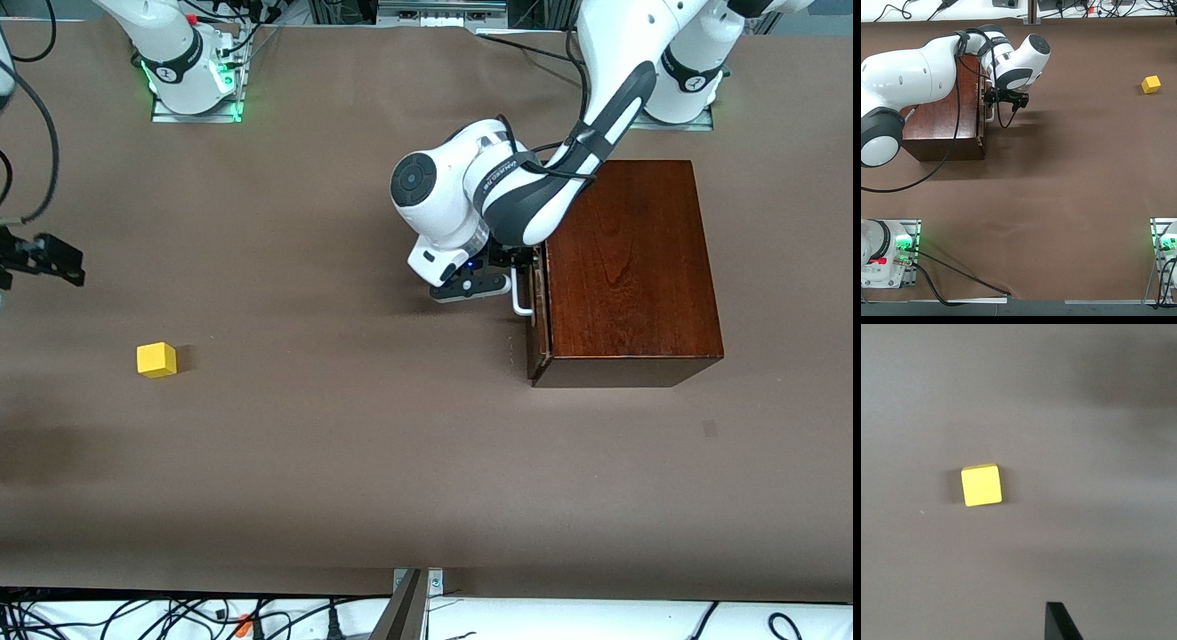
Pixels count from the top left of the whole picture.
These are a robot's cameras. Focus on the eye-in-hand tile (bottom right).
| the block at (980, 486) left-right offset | Right 2.5 cm |
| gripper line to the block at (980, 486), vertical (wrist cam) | Up 2.6 cm |
